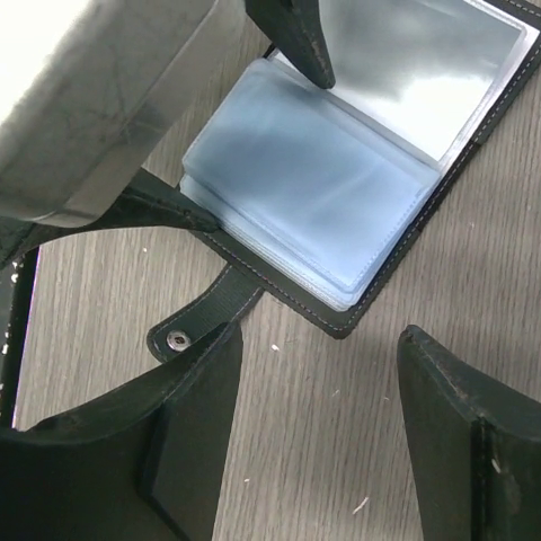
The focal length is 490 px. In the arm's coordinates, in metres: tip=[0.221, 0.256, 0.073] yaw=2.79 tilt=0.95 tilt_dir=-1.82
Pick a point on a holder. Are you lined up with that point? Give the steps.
Holder: at (382, 282)
Spot straight below the gripper: (338, 328)
Gap right in the image ~ 0.020 m
Gap up in the image ~ 0.019 m
Image right, in the arm's axes = (cos(yaw), sin(yaw)) = (cos(2.79), sin(2.79)) = (-0.939, 0.344)
Image up, in the arm's axes = (-sin(yaw), cos(yaw)) = (-0.344, -0.939)
Move = gap right * image right + gap up * image up = 0.020 * (-0.939, 0.344) + 0.019 * (-0.344, -0.939) = (-0.025, -0.011) m
Goal = tip + move = (0.221, 0.256) + (-0.025, -0.011) = (0.196, 0.245) m
Length of the move = sqrt((-0.025)**2 + (-0.011)**2) = 0.027 m
Lined up (within 0.02 m)? 0.027 >= 0.02, so no
